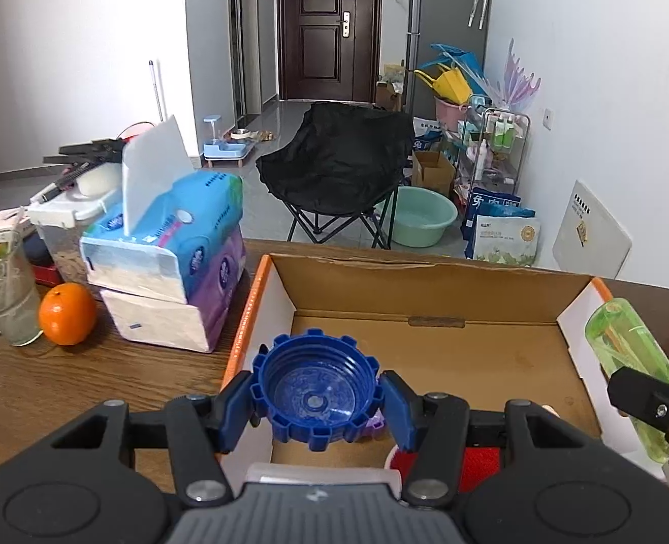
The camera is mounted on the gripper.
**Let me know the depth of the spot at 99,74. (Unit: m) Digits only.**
2.11

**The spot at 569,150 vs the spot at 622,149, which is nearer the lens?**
spot at 622,149

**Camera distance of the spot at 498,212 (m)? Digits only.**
1.58

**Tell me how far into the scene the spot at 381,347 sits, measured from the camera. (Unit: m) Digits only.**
0.34

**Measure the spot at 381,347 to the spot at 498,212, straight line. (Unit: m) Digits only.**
1.46

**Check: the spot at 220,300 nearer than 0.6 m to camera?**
Yes.

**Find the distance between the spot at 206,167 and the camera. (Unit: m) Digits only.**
2.54

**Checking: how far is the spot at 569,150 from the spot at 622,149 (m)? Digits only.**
0.36

